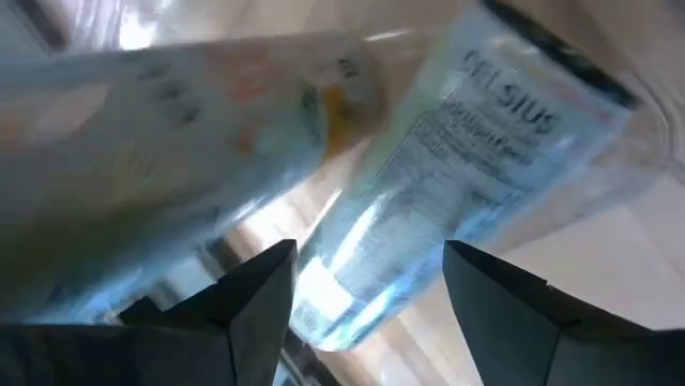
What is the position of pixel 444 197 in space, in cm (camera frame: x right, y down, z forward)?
(3.4, 0.0, 11.7)

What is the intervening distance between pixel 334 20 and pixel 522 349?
13.9 cm

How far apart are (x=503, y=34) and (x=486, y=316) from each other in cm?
7.5

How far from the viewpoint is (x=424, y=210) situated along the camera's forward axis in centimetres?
12.1

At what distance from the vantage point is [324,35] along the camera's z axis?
13.9 cm

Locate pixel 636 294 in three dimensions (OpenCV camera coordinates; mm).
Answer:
(115, 39, 136)

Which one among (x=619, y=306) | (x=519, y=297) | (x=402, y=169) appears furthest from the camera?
(x=619, y=306)

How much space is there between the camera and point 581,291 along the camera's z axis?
14.5 centimetres

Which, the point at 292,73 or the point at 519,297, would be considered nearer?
the point at 519,297

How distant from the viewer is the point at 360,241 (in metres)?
0.136

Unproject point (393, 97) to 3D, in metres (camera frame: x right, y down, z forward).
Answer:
(0.021, -0.043, 0.150)

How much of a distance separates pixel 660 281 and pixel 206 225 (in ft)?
0.532

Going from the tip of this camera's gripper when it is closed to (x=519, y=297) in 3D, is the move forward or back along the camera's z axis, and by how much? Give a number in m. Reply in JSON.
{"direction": "back", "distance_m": 0.041}

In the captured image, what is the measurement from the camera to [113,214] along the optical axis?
2.80 inches

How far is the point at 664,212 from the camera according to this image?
0.120 m

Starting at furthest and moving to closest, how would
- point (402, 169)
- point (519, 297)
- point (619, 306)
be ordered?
point (619, 306) > point (402, 169) > point (519, 297)

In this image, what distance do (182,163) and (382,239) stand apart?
3.00 inches

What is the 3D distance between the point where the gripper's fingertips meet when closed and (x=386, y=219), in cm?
2.2

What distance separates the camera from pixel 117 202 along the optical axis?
0.072 m

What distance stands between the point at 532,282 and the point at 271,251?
0.064 meters

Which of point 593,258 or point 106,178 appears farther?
point 593,258

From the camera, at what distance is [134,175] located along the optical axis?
7.4 cm

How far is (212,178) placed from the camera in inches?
3.43

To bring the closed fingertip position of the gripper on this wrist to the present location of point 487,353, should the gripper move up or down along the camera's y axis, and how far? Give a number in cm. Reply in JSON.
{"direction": "down", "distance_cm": 1.8}

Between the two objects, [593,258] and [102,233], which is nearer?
[102,233]

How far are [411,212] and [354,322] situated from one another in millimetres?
59

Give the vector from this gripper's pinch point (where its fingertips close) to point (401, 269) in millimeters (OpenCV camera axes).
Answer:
(12, 9, 24)
